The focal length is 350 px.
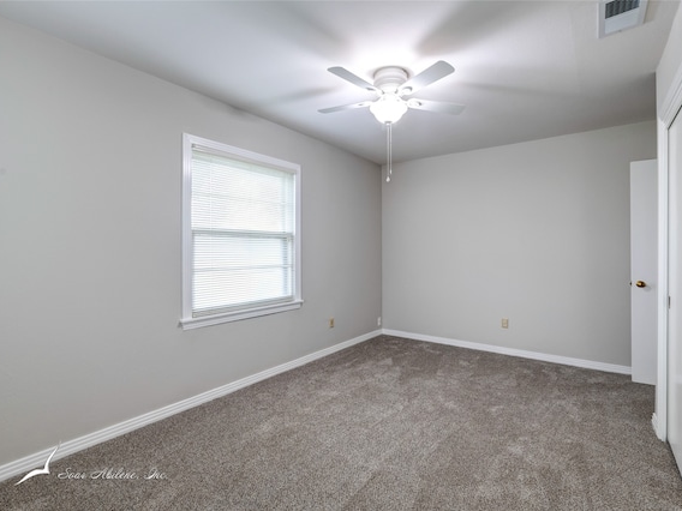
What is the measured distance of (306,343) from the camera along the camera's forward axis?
3.99m

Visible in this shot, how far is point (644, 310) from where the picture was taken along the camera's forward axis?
310 centimetres

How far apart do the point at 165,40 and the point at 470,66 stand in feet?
6.49

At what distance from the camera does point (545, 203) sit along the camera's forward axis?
13.0 feet

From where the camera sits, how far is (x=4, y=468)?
2032 mm

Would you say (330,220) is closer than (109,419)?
No

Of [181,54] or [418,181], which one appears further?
[418,181]

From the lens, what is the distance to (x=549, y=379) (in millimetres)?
3336

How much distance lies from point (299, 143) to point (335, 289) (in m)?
1.78

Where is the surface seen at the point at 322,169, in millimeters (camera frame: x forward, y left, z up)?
(4203, 213, 1020)

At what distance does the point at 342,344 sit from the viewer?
4487mm

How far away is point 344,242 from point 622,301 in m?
3.10

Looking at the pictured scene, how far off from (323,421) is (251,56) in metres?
2.59

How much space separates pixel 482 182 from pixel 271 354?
3.22 m

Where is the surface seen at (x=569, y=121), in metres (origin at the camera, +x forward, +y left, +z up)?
(3.41, -2.27, 1.33)

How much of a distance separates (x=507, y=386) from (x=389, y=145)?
9.50 feet

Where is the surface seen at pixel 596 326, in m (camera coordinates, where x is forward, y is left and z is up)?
(3.67, -2.73, -0.76)

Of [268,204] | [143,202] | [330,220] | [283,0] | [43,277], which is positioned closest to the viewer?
[283,0]

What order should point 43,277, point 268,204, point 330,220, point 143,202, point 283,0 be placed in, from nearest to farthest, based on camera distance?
1. point 283,0
2. point 43,277
3. point 143,202
4. point 268,204
5. point 330,220

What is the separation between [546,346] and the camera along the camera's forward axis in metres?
3.96

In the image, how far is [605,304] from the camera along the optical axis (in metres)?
3.62

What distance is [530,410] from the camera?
2698 mm

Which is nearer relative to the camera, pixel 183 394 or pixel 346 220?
pixel 183 394
